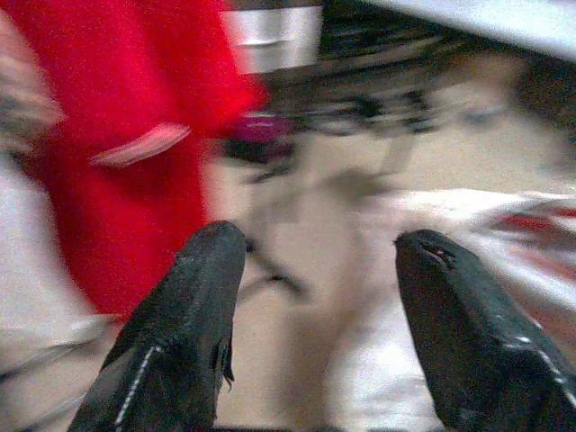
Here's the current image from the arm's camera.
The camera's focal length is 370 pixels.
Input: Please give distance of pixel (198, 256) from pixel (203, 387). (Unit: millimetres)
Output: 25 mm
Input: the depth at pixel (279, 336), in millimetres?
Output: 900 mm
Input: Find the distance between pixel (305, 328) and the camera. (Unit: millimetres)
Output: 916 mm
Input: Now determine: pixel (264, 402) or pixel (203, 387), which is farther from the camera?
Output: pixel (264, 402)
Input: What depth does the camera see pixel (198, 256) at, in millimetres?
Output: 77 mm
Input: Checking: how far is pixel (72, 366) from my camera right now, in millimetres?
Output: 845 mm
